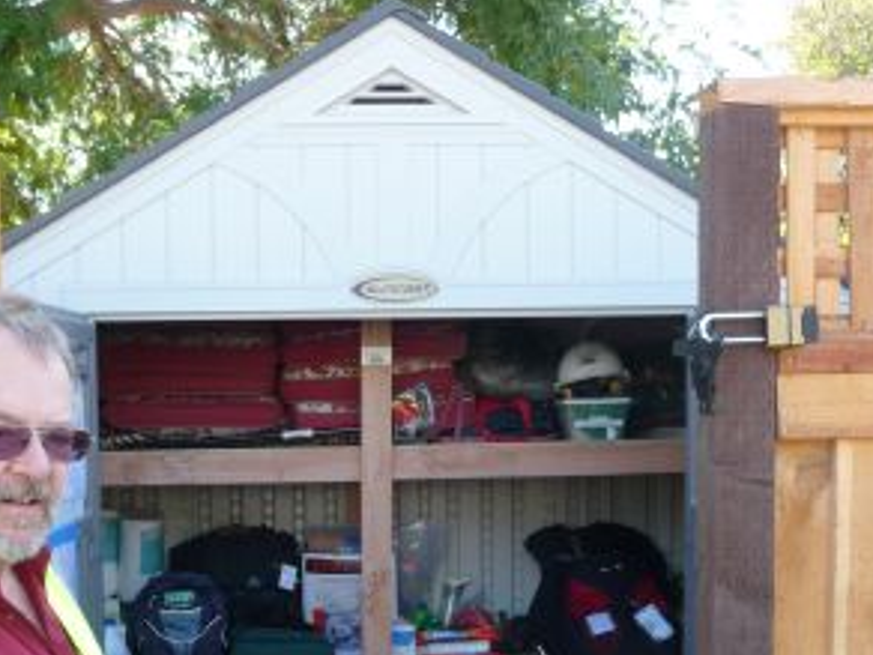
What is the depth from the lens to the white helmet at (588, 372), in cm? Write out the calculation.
Opposite edges: (556, 374), (629, 374)
Real size across the view ~ 27.2 cm
Size in pixels = 629 - 556 = 73 px
Focal length ~ 1700 px
Distance = focal length * real size / size in pixels = 1700 * 27.2 / 73 = 633.4 cm
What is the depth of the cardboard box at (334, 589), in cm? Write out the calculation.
Opposite edges: (316, 553), (316, 625)
Real size across the view ~ 28.4 cm
Size in pixels = 625 - 553 = 72 px
Distance = focal length * real size / size in pixels = 1700 * 28.4 / 72 = 670.6 cm
